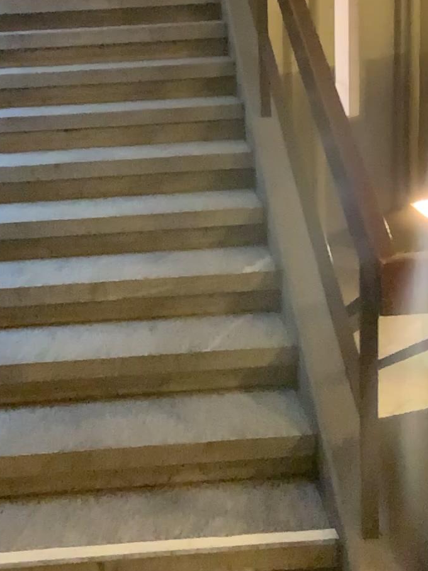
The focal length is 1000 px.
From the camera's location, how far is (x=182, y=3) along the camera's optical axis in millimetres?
4868

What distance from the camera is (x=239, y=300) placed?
3.41 m

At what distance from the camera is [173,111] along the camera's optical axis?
431cm

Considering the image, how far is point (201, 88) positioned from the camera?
4.46 metres

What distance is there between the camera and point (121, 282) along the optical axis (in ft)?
11.4

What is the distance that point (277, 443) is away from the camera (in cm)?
291

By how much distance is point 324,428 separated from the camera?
271 cm

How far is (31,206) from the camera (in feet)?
12.3

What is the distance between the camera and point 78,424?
3.00m

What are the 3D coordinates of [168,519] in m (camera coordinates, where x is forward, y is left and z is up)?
(2.71, 0.12, -0.63)

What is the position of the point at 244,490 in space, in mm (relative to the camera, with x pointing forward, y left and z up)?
(2855, -85, -578)
